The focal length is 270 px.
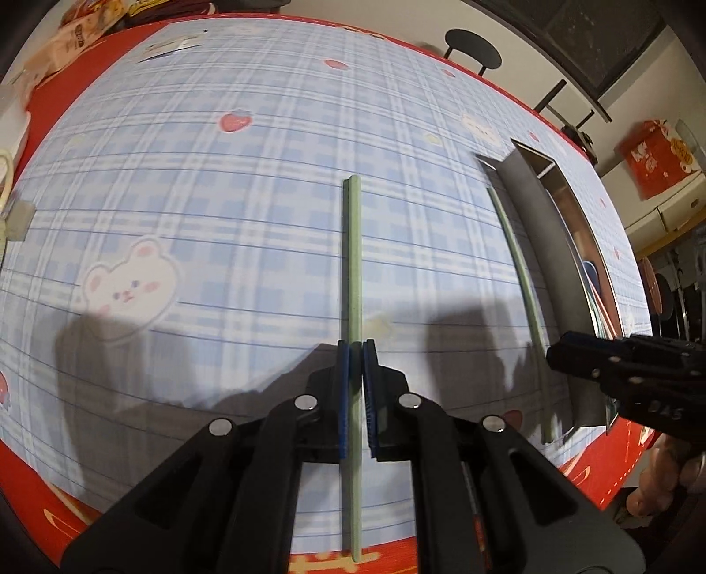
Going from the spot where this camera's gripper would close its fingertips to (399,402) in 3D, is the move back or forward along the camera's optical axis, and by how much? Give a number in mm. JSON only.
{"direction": "back", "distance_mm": 56}

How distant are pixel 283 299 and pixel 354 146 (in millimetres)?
127

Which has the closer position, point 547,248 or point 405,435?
point 405,435

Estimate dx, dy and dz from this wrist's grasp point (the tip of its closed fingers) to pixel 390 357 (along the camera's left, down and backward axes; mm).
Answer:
(-20, 4, -7)

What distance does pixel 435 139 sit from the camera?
22.4cm

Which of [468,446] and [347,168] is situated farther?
[347,168]

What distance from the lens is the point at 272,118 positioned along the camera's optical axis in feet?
0.573

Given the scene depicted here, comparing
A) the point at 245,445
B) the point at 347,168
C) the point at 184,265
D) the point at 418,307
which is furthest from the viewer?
the point at 347,168

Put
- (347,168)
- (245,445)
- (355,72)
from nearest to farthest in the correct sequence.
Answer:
(245,445), (347,168), (355,72)

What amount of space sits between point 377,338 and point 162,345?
0.110m

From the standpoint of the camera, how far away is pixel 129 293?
0.106 meters

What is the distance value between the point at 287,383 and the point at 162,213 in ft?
0.388

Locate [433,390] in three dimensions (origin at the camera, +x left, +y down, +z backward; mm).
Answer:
(-44, 59, -137)

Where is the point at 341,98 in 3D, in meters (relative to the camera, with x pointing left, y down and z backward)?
(0.011, -0.170, -0.208)

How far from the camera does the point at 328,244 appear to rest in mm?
150

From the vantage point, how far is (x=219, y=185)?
5.60 inches

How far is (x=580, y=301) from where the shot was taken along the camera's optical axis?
16.3cm

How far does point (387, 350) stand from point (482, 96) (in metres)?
0.447

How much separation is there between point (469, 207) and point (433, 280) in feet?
0.275

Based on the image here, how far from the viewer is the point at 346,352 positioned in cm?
11.1

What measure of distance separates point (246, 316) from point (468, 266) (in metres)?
0.144

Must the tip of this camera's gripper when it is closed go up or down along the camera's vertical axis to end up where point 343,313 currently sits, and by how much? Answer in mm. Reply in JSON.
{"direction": "up", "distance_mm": 19}

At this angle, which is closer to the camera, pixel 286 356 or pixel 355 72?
pixel 286 356

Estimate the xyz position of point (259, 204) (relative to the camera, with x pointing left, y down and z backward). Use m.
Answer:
(0.054, -0.046, -0.146)

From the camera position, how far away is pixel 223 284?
12.5 centimetres

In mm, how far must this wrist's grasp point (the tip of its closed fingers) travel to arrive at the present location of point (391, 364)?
22

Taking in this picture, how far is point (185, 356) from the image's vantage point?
107 millimetres
